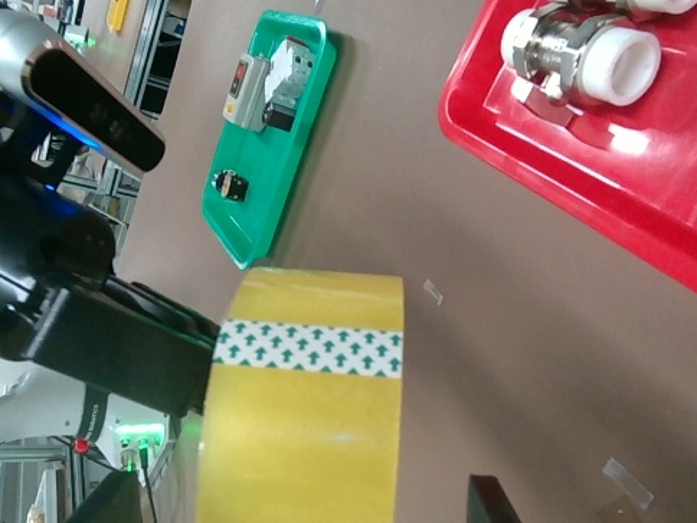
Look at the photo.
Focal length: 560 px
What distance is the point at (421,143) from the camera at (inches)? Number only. 20.7
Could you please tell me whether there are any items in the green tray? Yes, a few small parts.
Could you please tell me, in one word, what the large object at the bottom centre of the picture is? Tape
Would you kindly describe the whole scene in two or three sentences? A brown work surface holds a green tray with a few small parts and a red tray with metal and white fittings. A large yellow roll with a white band of green arrows is in the foreground, near black gripper parts. Robotic equipment with blue and green lights is visible along the left side.
